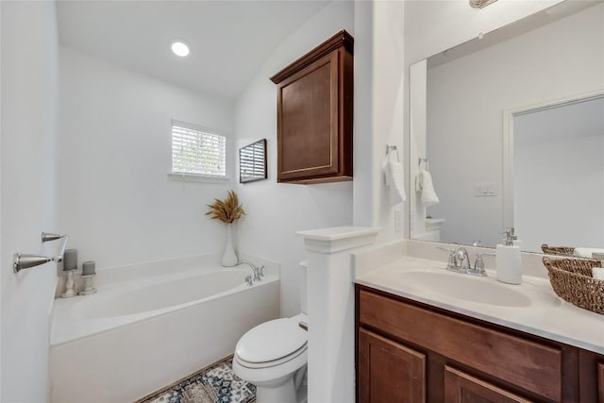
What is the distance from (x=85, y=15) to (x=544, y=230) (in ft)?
10.5

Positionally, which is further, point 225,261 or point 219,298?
point 225,261

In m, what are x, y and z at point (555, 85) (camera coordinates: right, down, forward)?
(1.11, -0.51, 1.02)

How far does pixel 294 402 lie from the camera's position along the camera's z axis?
1.37 m

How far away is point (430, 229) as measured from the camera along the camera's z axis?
140 cm

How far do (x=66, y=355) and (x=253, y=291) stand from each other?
1176mm

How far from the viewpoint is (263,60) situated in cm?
234

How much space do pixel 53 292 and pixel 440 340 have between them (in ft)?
7.66

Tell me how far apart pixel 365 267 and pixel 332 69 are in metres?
1.09

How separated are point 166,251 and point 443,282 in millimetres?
2432

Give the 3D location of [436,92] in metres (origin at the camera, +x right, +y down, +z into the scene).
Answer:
(0.80, -0.65, 1.38)

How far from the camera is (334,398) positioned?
1.01 metres

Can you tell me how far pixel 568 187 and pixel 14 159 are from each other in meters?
1.98

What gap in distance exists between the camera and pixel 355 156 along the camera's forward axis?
1273mm

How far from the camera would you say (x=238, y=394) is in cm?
154

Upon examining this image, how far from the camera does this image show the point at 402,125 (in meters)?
1.46

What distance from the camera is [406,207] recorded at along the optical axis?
1447mm

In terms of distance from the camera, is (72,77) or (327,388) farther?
(72,77)

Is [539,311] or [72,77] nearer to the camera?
[539,311]

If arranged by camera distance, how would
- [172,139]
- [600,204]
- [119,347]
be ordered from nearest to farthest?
[600,204]
[119,347]
[172,139]

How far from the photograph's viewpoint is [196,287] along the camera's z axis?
7.86 feet

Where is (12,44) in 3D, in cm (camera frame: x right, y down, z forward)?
(-79, -43, 63)

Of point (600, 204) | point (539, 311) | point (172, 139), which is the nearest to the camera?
point (539, 311)
